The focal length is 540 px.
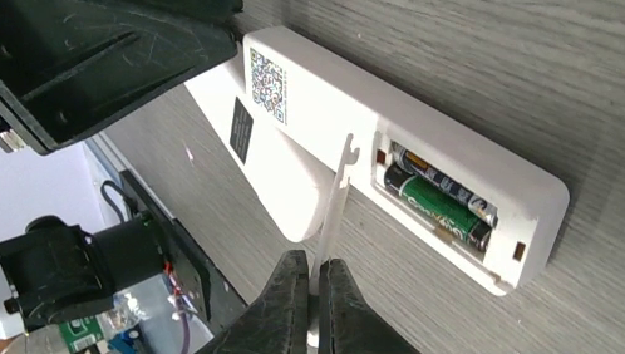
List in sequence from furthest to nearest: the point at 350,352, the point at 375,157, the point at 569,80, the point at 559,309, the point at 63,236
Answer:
the point at 63,236
the point at 375,157
the point at 559,309
the point at 569,80
the point at 350,352

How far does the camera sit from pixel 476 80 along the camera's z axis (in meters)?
0.17

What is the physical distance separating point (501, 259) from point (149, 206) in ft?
1.49

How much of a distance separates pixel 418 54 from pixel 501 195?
5.9 cm

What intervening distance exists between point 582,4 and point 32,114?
185 mm

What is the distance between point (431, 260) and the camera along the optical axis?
0.21 meters

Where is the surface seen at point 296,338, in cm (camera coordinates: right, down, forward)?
(-0.2, 2.5, 8.4)

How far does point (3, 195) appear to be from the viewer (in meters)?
0.76

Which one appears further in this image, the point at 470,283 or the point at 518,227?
the point at 470,283

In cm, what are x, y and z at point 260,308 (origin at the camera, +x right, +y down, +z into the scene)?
(-0.9, 2.4, 9.9)

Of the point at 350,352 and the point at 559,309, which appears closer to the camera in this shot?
the point at 350,352

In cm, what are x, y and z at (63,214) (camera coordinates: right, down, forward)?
(-37.5, 5.6, 82.5)

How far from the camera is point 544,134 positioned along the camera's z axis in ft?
0.50

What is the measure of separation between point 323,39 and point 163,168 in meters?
0.30

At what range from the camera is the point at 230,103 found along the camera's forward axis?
0.905 feet

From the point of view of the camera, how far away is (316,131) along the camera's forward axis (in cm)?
21.3

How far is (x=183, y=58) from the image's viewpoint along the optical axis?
0.22 metres

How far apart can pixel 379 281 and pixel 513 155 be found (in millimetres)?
112

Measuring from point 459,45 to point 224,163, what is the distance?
22.7cm

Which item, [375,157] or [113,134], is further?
[113,134]

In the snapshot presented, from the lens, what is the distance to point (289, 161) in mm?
249

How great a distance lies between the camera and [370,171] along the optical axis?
0.19 meters

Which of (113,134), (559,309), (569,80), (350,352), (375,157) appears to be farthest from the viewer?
(113,134)
